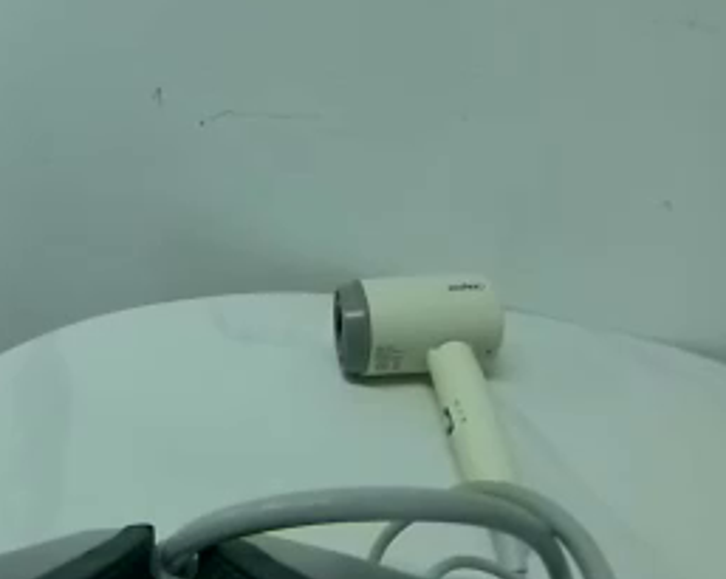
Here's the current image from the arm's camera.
Q: which is nearer, the cream hair dryer at (x=419, y=329) or the surface at (x=100, y=153)
A: cream hair dryer at (x=419, y=329)
Q: Range to the surface at (x=543, y=439), in inches? Leave out the unit.
A: 11.6
Q: The surface at (x=580, y=281) or the surface at (x=357, y=348): which one is nearer the camera?
A: surface at (x=357, y=348)
